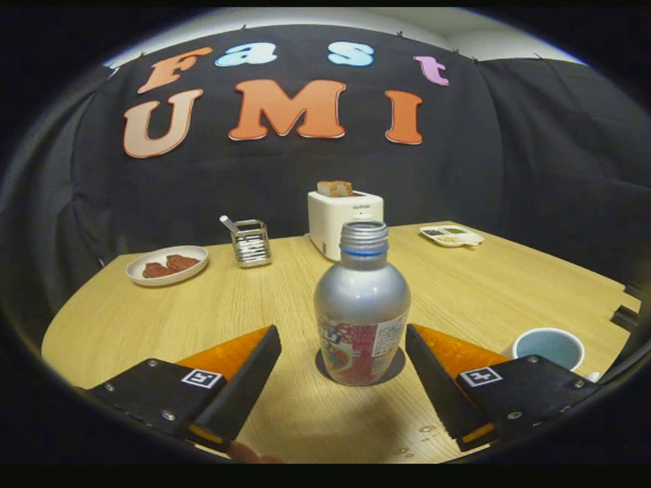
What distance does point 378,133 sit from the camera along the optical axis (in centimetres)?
64.5

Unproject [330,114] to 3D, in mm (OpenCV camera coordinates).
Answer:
(10, -416, 597)

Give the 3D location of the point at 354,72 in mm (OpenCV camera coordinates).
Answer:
(78, -584, 551)

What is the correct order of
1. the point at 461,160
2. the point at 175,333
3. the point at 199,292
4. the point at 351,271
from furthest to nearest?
the point at 461,160 > the point at 199,292 > the point at 175,333 > the point at 351,271

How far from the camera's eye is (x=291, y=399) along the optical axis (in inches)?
6.73

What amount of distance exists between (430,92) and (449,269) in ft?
2.21

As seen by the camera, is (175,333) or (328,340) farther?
(175,333)

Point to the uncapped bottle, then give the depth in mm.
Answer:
[362, 315], 136 mm

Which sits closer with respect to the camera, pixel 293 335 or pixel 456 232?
pixel 293 335

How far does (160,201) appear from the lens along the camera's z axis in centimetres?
57.3

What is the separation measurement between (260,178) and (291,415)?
618 mm

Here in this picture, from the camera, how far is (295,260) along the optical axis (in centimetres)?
50.0

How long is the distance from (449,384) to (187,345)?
0.919 feet

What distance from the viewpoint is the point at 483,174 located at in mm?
777

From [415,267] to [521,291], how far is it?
0.22m

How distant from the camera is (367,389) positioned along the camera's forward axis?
0.595ft

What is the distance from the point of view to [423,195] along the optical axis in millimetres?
752

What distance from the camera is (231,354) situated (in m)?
0.10
